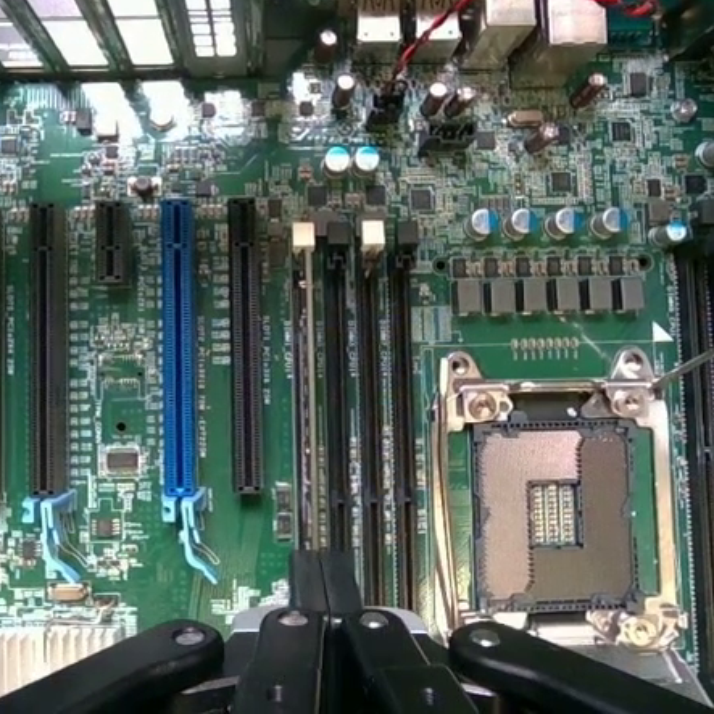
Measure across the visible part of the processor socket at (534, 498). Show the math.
Physical size: about 7.9 cm
Edge pixels: (431, 498), (674, 498)
Apparent size = 674 - 431 = 243 px
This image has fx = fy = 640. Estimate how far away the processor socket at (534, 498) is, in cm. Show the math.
Distance from the camera = focal length * physical size / apparent size = 640 * 7.9 / 243 = 20.8 cm
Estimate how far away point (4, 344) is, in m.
0.20
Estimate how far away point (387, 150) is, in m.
0.21
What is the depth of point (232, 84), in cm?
20.8
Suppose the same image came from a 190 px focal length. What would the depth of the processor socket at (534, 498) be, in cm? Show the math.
Distance from the camera = focal length * physical size / apparent size = 190 * 7.9 / 243 = 6.2 cm
